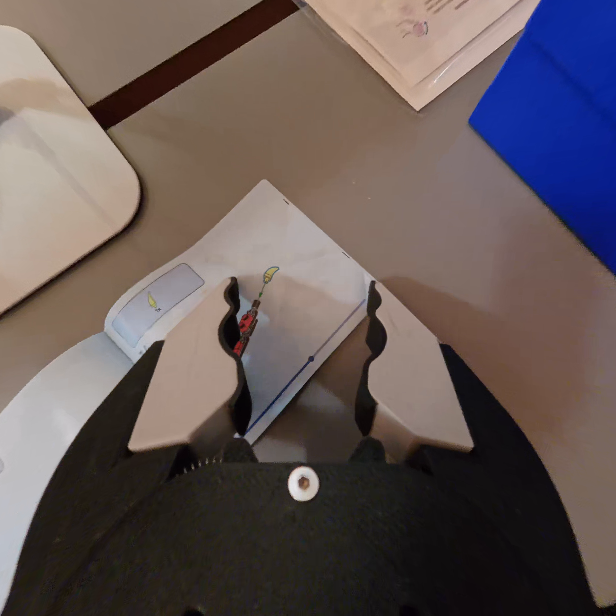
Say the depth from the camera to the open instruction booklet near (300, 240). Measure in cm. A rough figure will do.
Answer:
Approx. 16 cm.
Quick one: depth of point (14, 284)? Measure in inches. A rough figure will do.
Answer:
Approx. 6 in.
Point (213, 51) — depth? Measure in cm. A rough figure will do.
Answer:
Approx. 17 cm.
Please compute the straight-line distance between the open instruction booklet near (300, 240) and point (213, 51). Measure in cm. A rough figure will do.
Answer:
Approx. 14 cm.
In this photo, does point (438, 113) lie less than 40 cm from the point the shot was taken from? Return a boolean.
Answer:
True
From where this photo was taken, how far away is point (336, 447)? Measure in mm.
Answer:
Approx. 143 mm.
